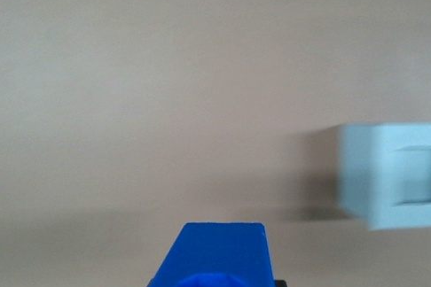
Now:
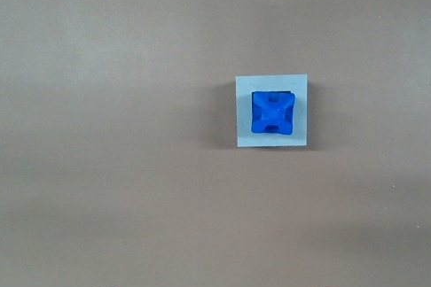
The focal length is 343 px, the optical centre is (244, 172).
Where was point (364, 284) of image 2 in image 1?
out of view
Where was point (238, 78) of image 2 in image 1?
[381, 129]
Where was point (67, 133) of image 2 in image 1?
[77, 208]
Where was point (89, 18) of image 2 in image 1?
[117, 32]
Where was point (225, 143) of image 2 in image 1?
[321, 213]
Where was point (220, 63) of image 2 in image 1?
[315, 101]
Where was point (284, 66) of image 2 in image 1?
[400, 107]
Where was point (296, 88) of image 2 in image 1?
out of view
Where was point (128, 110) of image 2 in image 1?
[176, 170]
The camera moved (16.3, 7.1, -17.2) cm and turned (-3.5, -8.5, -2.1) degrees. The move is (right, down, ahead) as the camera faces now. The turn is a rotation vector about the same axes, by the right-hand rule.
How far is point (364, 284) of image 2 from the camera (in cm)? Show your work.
In image 1: out of view, so can't triangulate
Depth: about 56.7 cm
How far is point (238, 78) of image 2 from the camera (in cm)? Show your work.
In image 1: (381, 129)
Lens distortion: small
With the camera's turn undone = (381, 129) rotated by (3.5, 8.5, 2.1) degrees = (448, 110)
Disparity in x = 448 - 238 = 210 px
Pixels from centre = 448 - 244 = 204 px
Depth = (focal length * move right - pixels from centre * move ahead) / disparity = (343 * 16.3 - 204 * (-17.2)) / 210 = (5590.9 - (-3508.8)) / 210 = 9099.7 / 210 = 43.3 cm
